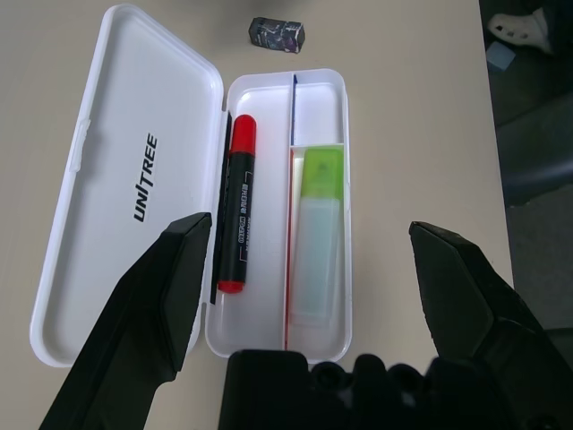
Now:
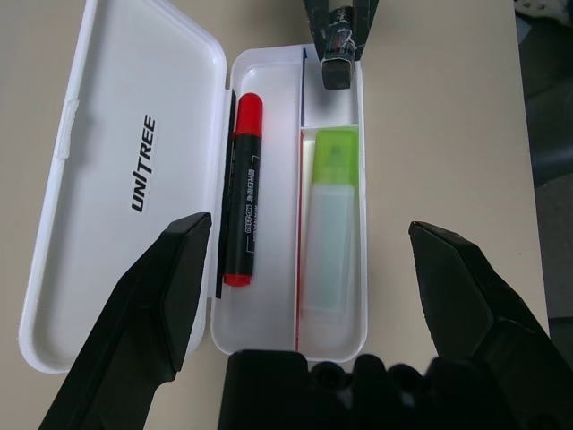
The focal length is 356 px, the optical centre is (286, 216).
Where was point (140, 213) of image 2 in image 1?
[141, 223]
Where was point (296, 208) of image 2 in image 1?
[286, 220]
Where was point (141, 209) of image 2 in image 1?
[142, 219]
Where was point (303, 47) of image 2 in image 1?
[294, 73]
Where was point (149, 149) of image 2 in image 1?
[151, 164]
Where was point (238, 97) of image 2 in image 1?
[234, 118]
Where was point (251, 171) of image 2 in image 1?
[244, 186]
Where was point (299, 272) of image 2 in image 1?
[288, 280]
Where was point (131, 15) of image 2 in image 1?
[137, 45]
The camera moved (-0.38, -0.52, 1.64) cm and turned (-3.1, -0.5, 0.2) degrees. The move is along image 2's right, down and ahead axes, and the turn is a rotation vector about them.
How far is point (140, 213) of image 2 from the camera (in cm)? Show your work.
Same point in image 1: (141, 223)
Lens distortion: small
With the camera's turn undone = (141, 223) rotated by (3.1, 0.5, -0.2) degrees = (145, 204)
Shift in y = 204 - 213 = -9 px, too small to triangulate
Depth by eye ≈ 18.2 cm
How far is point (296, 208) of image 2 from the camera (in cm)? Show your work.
Same point in image 1: (286, 220)
Lens distortion: small
With the camera's turn undone = (286, 220) rotated by (3.1, 0.5, -0.2) degrees = (289, 201)
Shift in x = 289 - 296 = -7 px, too small to triangulate
Depth by eye ≈ 21.6 cm
